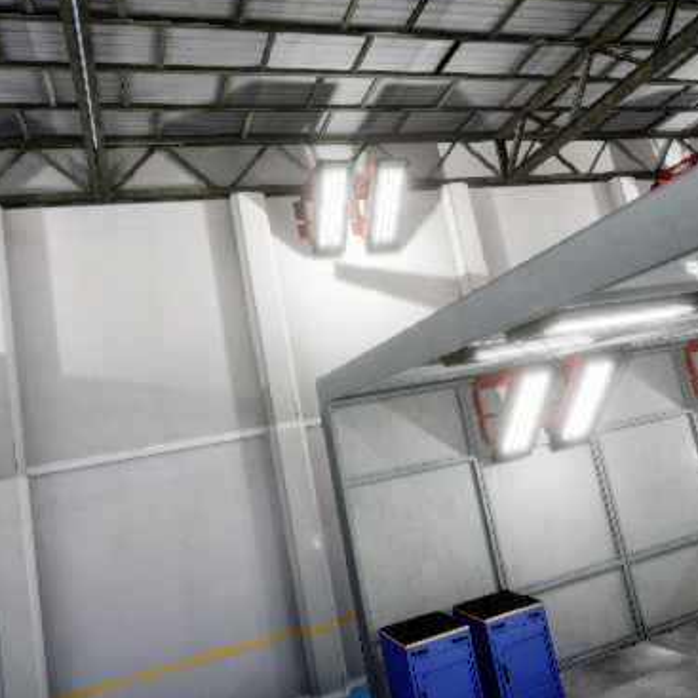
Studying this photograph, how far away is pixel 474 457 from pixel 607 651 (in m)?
3.22

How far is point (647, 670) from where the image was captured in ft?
25.3

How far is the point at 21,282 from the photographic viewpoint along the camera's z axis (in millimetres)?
8993

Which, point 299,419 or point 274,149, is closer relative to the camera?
point 299,419

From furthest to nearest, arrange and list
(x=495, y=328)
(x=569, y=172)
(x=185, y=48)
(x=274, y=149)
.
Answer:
1. (x=569, y=172)
2. (x=274, y=149)
3. (x=185, y=48)
4. (x=495, y=328)

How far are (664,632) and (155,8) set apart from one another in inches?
422

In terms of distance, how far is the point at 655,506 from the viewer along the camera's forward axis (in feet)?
30.2

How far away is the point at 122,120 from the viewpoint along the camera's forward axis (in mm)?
9460

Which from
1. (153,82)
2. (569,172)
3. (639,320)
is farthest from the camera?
(569,172)

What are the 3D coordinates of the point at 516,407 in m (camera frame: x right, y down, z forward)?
(2.15, 0.75, 7.88)

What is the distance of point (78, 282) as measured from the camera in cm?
924

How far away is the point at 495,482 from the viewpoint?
8.47 meters

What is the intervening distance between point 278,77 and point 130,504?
6717 mm

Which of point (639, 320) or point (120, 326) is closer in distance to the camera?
point (639, 320)

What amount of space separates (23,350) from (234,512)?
3902mm

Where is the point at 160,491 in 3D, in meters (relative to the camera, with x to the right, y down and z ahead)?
(-2.80, 2.10, 9.04)

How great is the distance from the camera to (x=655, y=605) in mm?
8880

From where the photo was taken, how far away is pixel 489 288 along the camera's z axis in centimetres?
405

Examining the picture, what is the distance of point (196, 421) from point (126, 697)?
12.6 feet

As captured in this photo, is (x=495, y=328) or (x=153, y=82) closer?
(x=495, y=328)

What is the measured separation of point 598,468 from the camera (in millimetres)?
8998

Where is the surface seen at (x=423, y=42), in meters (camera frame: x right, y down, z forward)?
(1.09, -4.55, 8.93)

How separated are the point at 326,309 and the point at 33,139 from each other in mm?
5325
